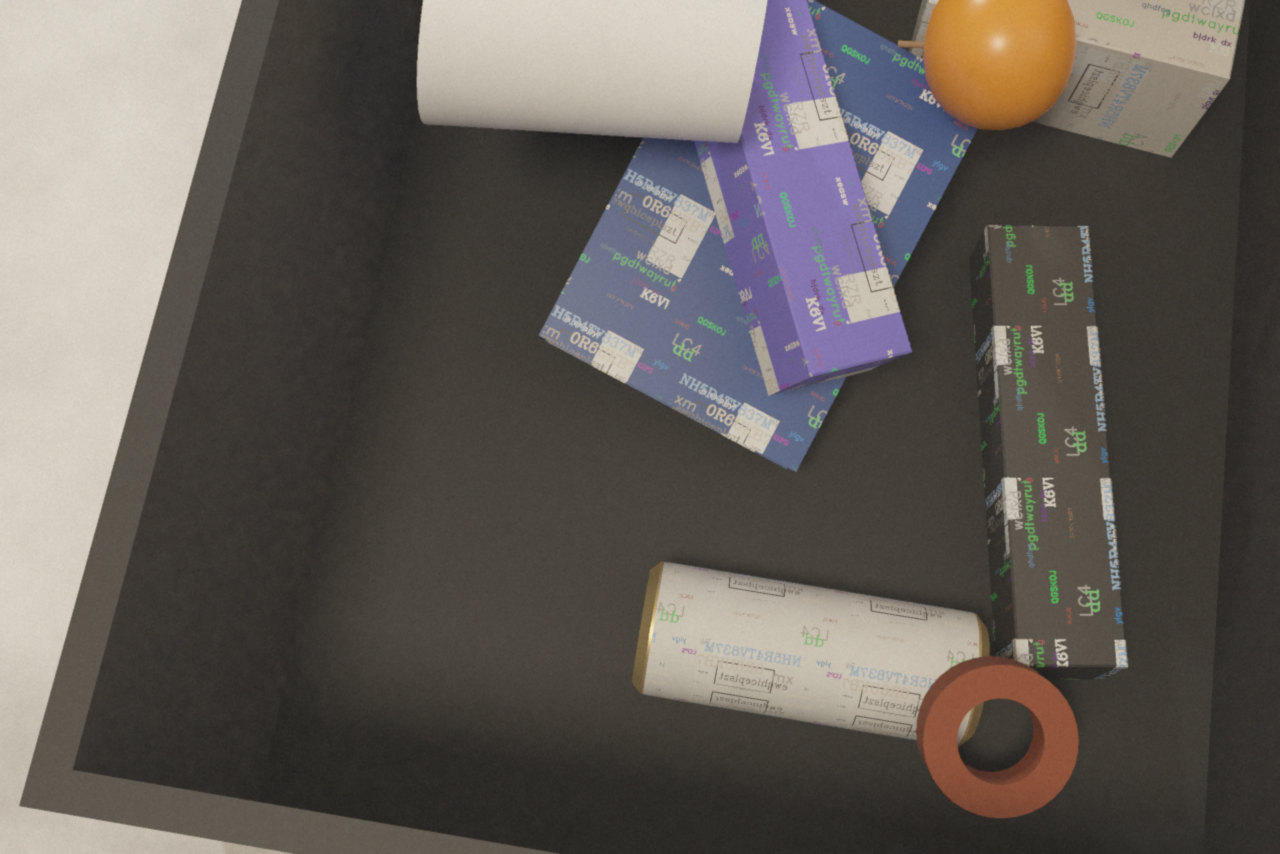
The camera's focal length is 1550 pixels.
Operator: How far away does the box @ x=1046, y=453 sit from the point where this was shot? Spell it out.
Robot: twenty-five inches
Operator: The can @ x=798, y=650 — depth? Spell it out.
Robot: twenty-three inches
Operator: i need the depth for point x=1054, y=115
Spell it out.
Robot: twenty-eight inches
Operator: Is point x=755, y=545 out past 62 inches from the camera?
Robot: no
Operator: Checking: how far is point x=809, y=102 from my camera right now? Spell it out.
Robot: twenty-three inches
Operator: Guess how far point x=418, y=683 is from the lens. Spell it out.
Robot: twenty-five inches
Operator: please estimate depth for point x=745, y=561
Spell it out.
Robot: twenty-six inches
